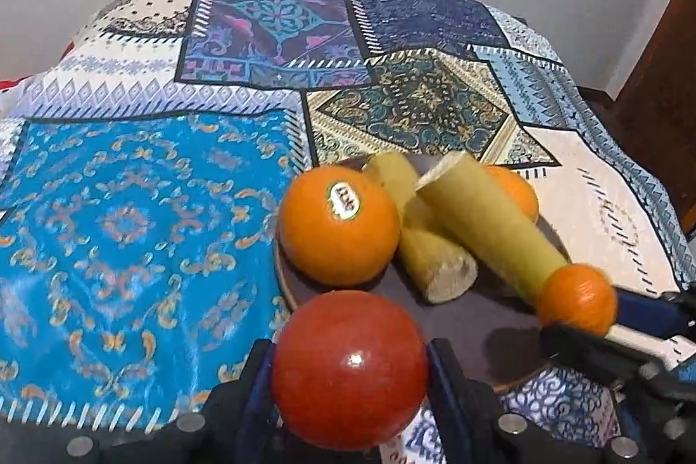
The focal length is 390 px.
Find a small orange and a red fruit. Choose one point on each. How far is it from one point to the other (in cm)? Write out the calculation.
Small orange: at (337, 217), depth: about 18.1 cm
Red fruit: at (351, 354), depth: about 9.7 cm
Offset across the image: about 4.3 cm
Depth offset = 18.1 - 9.7 = 8.4 cm
Straight-line distance = sqrt(offset across the image^2 + depth offset^2) = sqrt(4.3^2 + 8.4^2) = 9.4 cm
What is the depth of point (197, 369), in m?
0.178
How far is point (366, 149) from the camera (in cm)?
31.4
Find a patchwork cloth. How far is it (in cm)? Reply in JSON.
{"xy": [90, 277], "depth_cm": 18.2}
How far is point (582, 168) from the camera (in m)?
0.344
